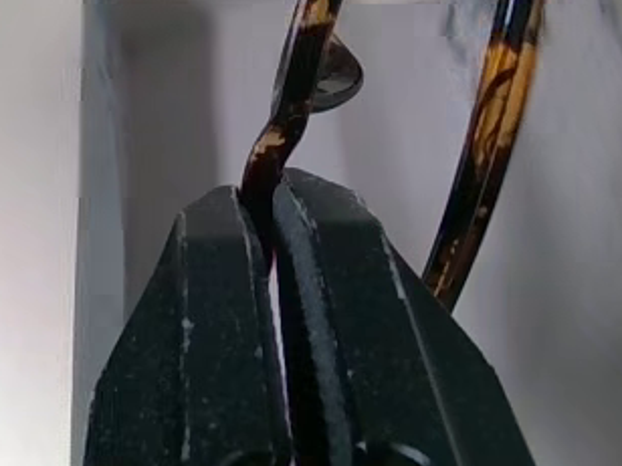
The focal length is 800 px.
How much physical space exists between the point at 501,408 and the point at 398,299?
0.012 metres

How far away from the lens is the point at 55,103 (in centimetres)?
20.9

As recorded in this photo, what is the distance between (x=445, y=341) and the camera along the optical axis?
7.1 centimetres

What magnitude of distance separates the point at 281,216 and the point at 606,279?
4.43 inches

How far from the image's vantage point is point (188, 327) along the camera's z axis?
6.8 cm

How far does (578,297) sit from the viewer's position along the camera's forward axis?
0.178 meters

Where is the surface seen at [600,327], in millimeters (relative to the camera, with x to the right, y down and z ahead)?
(58, 19, 175)

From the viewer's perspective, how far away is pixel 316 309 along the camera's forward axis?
73mm

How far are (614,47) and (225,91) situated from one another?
0.097 metres

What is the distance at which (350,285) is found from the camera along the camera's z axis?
0.238 ft

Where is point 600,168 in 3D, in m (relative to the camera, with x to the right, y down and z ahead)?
(0.065, -0.015, 0.192)

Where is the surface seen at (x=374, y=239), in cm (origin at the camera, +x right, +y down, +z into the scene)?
(0.6, 0.0, 7.9)

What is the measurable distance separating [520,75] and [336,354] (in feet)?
0.139

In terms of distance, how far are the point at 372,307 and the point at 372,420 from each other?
11 millimetres

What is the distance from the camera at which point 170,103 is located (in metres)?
0.207

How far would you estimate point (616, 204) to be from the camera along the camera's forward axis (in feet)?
0.617

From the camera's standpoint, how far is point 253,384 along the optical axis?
6.4 cm
